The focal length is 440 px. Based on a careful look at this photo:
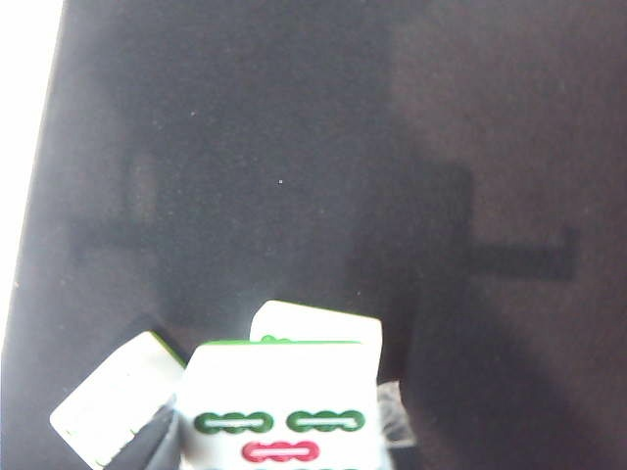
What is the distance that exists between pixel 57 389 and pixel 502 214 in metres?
0.196

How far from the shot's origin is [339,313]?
6.63 inches

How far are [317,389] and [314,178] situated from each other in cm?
8.8

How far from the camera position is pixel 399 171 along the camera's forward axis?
162 mm

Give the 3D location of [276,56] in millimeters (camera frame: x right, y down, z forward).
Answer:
(-17, -66, 163)

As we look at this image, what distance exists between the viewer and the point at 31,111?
0.181 m

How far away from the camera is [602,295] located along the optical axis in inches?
6.24

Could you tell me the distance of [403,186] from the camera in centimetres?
16.3

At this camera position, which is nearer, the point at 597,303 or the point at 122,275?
the point at 597,303

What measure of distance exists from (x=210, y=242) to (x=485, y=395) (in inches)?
4.74

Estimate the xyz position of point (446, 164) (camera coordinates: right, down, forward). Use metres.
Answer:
(0.045, -0.026, 0.160)

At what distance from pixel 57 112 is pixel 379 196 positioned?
0.434ft

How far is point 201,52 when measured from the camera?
167 mm

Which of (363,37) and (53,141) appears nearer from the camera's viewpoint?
(363,37)

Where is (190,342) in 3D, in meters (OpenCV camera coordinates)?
(-0.053, 0.043, 0.181)

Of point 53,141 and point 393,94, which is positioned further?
point 53,141

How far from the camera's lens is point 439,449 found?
0.173 meters

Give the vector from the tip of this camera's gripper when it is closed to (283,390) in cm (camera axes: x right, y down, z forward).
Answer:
(0.1, -0.4, 0.4)

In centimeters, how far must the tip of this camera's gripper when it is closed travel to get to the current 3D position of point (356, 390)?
1.8

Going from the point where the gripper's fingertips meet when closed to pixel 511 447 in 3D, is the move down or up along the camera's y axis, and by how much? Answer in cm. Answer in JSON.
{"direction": "down", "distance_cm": 4.3}

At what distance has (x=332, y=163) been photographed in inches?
6.51

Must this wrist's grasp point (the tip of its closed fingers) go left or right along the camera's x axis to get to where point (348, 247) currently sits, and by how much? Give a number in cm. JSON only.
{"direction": "right", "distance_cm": 1.9}

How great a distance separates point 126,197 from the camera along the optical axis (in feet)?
0.584

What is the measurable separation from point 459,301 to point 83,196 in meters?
0.153

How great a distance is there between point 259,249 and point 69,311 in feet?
0.286
